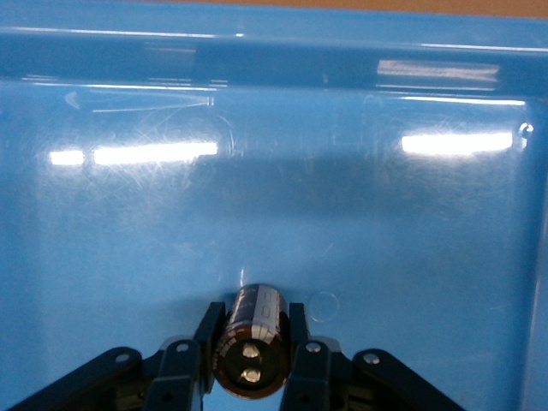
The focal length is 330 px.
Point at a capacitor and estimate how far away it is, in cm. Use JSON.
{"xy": [252, 353], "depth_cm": 12.5}
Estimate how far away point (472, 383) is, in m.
0.182
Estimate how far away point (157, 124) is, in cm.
15.7
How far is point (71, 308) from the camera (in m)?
0.166
